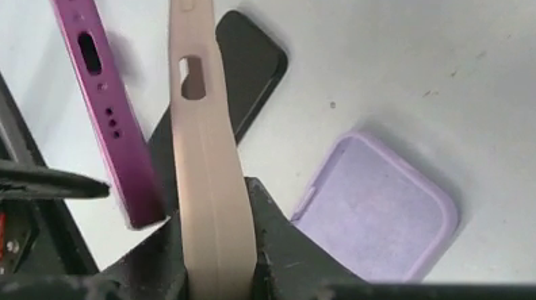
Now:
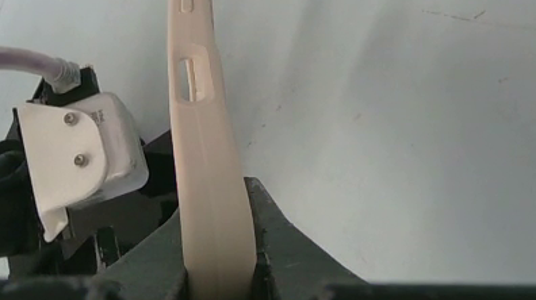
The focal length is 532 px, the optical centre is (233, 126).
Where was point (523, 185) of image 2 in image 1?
out of view
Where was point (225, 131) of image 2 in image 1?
moved
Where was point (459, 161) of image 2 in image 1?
out of view
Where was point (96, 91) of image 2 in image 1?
moved
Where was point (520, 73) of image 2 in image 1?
out of view
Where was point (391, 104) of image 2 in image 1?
out of view
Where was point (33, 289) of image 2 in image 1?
on the gripper
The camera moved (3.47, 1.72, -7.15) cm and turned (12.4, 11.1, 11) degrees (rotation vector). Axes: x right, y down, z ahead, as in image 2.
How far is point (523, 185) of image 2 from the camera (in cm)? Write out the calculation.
Match in image 1: out of view, so can't triangulate
Estimated depth ~ 25.3 cm
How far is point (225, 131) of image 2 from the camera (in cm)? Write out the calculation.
Match in image 1: it moved, so can't triangulate
Estimated depth ~ 11.1 cm
